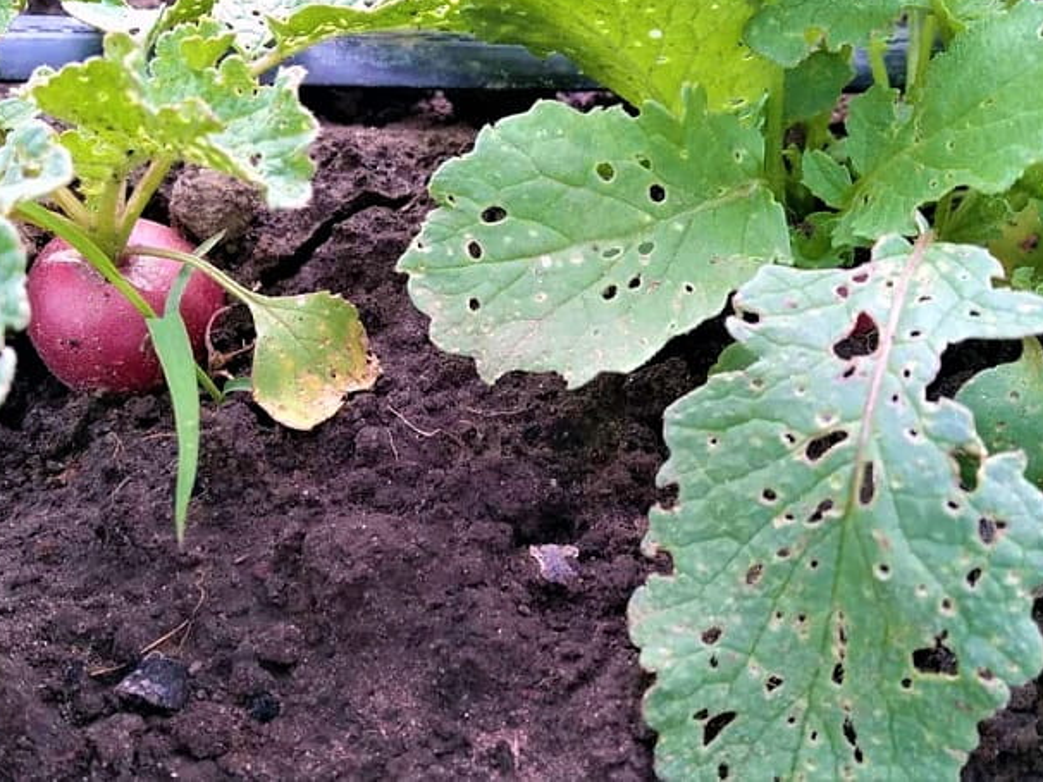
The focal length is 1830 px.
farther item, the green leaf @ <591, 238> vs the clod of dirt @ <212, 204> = The clod of dirt.
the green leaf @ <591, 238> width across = 47 mm.
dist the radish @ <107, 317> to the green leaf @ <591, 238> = 90 mm.
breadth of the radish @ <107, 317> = 35 mm.
